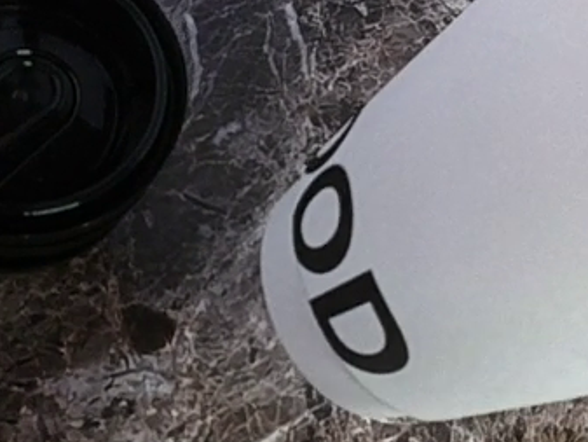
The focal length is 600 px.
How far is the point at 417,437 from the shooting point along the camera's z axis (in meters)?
0.22

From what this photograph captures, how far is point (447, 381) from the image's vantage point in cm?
9.6

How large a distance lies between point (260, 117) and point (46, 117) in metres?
0.10

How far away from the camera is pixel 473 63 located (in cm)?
7.9

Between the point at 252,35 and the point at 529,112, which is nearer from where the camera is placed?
the point at 529,112

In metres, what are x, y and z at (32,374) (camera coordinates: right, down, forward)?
(-0.076, 0.046, 0.160)

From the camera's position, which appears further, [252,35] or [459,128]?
[252,35]

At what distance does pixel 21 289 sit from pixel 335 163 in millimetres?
112

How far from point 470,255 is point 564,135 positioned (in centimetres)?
2.3

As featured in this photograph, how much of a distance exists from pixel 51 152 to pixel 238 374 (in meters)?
0.09

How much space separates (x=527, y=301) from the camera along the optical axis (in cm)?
7.7

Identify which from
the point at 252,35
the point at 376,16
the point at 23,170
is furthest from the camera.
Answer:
the point at 376,16

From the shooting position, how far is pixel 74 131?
0.16 metres

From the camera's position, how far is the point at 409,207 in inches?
3.51

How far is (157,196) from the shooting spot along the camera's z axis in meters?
0.20

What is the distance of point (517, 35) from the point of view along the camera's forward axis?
0.235 feet

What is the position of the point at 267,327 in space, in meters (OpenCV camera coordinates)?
(-0.009, 0.036, 0.203)

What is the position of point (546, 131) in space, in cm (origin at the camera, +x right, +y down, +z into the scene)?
(3.1, -1.1, 6.8)

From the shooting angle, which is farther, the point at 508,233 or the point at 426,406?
the point at 426,406

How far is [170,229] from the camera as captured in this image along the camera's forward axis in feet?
0.65

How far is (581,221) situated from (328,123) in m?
0.19

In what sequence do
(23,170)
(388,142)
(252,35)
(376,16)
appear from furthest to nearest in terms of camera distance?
(376,16) > (252,35) > (23,170) > (388,142)
